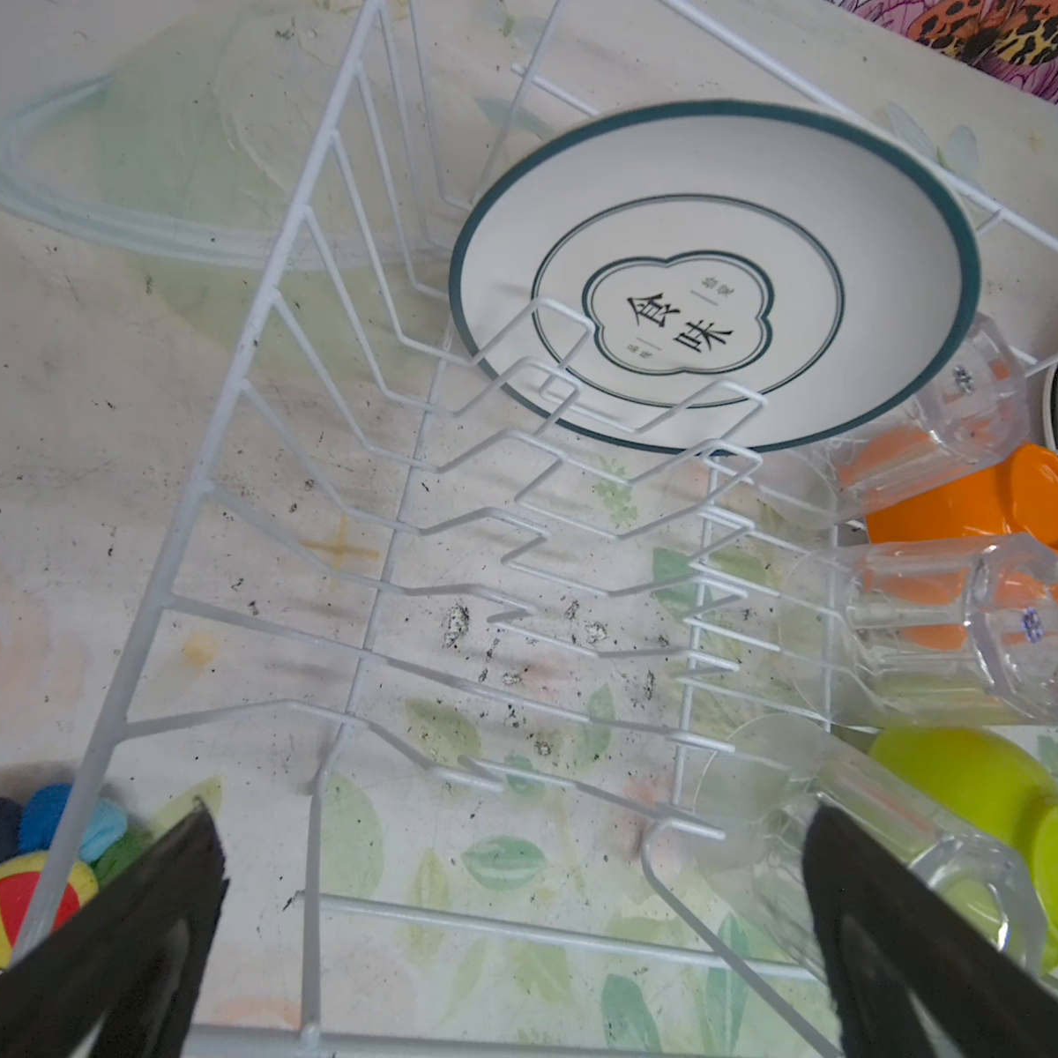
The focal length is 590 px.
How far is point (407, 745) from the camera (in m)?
0.248
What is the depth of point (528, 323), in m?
0.246
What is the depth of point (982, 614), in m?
0.223
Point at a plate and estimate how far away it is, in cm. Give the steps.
Pixel: (758, 248)
Opposite edges: (450, 280), (979, 271)
Apparent size = √((979 − 450)² + (280 − 271)²) = 529 px
Actual size ≈ 16.7 cm
Distance from the camera = focal length × actual size ÷ apparent size = 590 × 16.7 ÷ 529 = 18.6 cm
